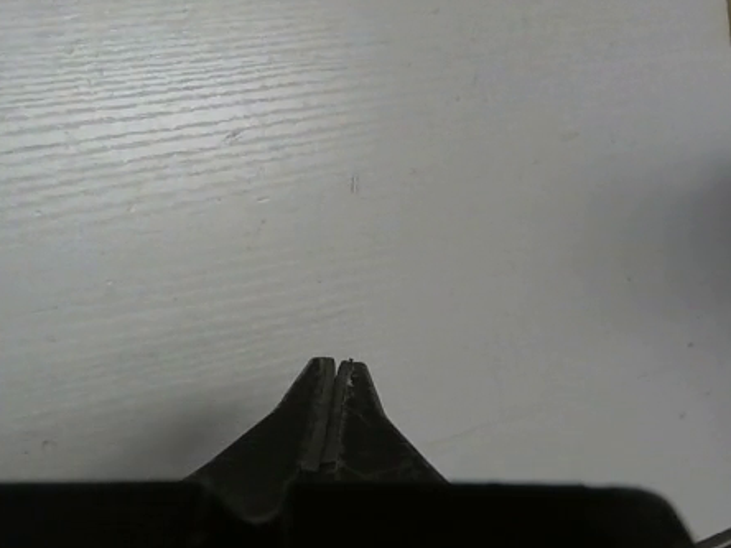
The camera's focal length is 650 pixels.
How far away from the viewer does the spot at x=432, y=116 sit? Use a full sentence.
From the viewpoint of this photo, the spot at x=432, y=116 is 26.3 centimeters away.
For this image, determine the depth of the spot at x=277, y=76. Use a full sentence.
The estimated depth of the spot at x=277, y=76 from the camera is 24.0 centimeters.
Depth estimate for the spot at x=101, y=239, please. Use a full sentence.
Seen from the camera, the spot at x=101, y=239 lies at a depth of 21.9 centimeters.
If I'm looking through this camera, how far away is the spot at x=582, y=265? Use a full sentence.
The camera sees the spot at x=582, y=265 at a depth of 29.0 centimeters.
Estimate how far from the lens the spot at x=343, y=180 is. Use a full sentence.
The camera sees the spot at x=343, y=180 at a depth of 25.0 centimeters.
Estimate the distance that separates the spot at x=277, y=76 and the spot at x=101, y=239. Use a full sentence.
The vector from the spot at x=277, y=76 to the spot at x=101, y=239 has a length of 8.6 centimeters.
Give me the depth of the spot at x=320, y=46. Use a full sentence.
As far as I can tell, the spot at x=320, y=46 is 24.6 centimeters from the camera.
